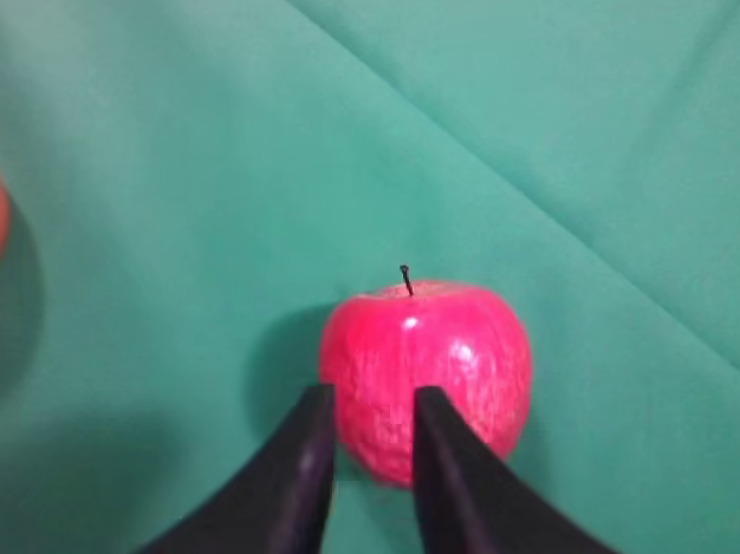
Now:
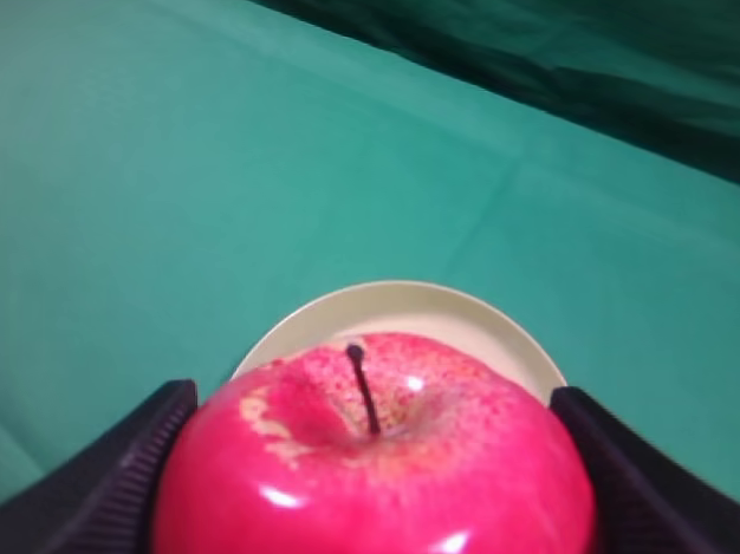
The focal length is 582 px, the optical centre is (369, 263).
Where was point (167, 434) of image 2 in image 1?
on the gripper
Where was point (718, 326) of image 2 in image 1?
out of view
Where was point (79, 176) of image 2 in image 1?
out of view
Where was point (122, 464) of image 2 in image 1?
on the gripper
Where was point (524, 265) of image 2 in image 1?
out of view
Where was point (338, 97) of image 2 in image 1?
out of view
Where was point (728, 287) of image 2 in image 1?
out of view
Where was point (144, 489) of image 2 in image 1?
on the gripper
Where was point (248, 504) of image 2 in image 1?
moved
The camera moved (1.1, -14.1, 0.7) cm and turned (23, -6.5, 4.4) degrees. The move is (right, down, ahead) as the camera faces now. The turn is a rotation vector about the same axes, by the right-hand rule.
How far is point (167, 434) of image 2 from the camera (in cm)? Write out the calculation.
Same point in image 1: it moves with the camera, so can't triangulate
Estimated depth ≈ 10.0 cm
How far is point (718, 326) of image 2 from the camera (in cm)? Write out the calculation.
Same point in image 1: out of view, so can't triangulate
Estimated depth ≈ 30.7 cm
